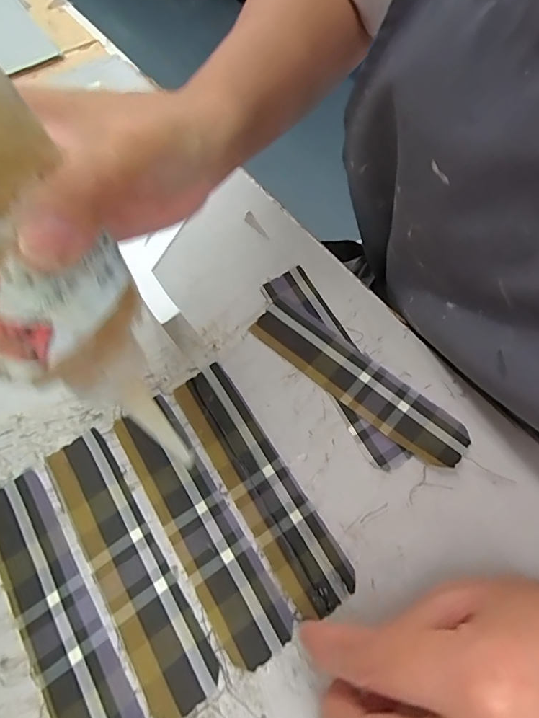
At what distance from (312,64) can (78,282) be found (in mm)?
209

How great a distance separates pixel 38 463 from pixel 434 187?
10.00 inches

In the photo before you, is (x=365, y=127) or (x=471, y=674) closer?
(x=471, y=674)

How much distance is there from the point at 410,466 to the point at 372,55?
0.717ft

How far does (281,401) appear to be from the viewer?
0.892ft

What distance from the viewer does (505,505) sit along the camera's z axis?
0.234m

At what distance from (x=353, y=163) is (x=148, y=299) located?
152 millimetres

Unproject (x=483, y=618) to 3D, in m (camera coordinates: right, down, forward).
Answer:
(0.078, 0.094, 0.170)

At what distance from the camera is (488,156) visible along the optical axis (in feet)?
0.563

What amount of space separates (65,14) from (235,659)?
609mm

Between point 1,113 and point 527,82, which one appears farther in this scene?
point 527,82

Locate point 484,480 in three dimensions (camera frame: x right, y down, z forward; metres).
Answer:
(0.115, 0.064, 0.240)

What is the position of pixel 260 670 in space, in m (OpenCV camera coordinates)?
(-0.003, 0.138, 0.220)

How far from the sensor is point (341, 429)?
26.1 cm

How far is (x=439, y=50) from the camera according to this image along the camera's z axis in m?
0.177

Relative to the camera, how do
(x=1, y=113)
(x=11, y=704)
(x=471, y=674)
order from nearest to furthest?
(x=1, y=113) → (x=471, y=674) → (x=11, y=704)

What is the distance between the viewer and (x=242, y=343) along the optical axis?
0.955ft

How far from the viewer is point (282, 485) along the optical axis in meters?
0.252

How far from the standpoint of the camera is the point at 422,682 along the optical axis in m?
0.158

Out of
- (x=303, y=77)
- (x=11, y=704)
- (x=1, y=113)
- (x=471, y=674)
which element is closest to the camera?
(x=1, y=113)

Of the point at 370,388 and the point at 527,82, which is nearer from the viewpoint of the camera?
the point at 527,82

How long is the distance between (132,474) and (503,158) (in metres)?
0.239

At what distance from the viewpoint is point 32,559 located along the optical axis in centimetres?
25.0
